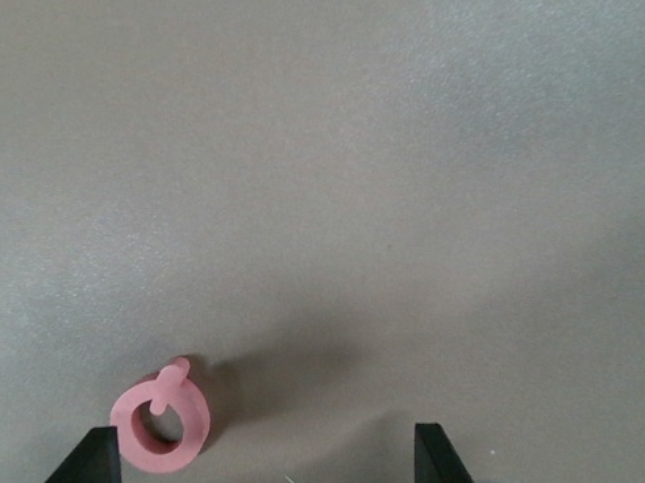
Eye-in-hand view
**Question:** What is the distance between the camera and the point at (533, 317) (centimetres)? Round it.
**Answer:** 16 centimetres.

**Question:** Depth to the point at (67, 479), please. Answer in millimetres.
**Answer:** 116 millimetres.

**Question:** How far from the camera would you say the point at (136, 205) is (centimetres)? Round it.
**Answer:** 17 centimetres.

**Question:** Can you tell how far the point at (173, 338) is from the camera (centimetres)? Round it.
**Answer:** 17 centimetres.

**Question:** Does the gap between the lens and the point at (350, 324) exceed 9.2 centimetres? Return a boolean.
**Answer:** True

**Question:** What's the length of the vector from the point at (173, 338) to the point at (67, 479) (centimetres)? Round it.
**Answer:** 6 centimetres.

